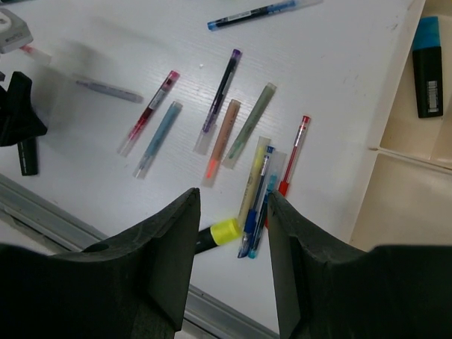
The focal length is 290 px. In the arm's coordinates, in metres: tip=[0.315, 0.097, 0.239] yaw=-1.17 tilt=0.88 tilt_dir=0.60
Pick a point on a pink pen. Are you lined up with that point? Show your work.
Pink pen: at (165, 88)
Spot straight below the gripper: (282, 170)
Error right in the image ≈ -0.155 m
Error up in the image ≈ 0.108 m
Image right, in the arm's axes = (cos(yaw), sin(yaw)) = (cos(-1.17), sin(-1.17)) = (0.390, -0.921)
Image up, in the arm's axes = (-sin(yaw), cos(yaw)) = (0.921, 0.390)
Move = error right · image right + error up · image up = -0.155 · (0.390, -0.921) + 0.108 · (0.921, 0.390) = (0.039, 0.185) m
Goal = tip + move = (0.315, 0.097) + (0.039, 0.185) = (0.354, 0.282) m
Length of the move = √(0.039² + 0.185²) = 0.189 m
Lined up (within 0.02 m)? 0.189 ≥ 0.02, so no
